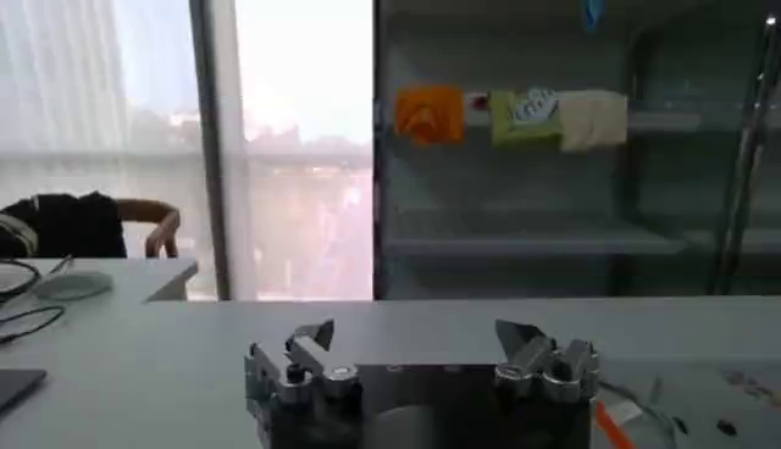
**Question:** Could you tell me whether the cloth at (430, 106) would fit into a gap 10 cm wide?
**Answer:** no

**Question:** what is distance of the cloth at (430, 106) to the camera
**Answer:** about 106.2 cm

